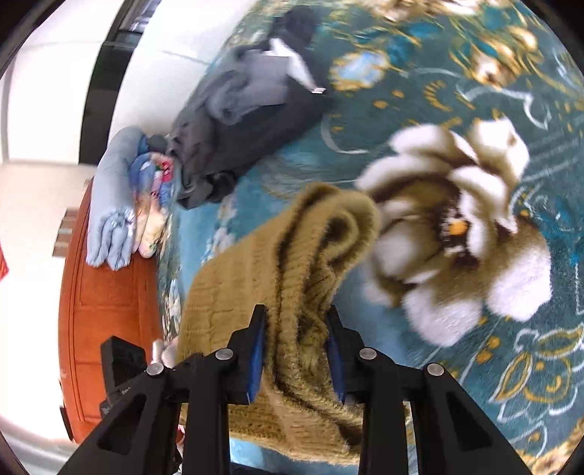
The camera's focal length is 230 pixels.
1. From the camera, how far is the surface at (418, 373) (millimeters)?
61 mm.
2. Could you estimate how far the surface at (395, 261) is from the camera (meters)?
It's roughly 0.157 m from the lens.
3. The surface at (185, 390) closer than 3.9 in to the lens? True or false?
true
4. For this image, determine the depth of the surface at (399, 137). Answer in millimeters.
162 mm or so.
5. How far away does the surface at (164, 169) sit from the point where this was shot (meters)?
About 1.032 m from the camera.
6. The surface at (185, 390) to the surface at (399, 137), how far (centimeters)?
About 21.1 cm apart.
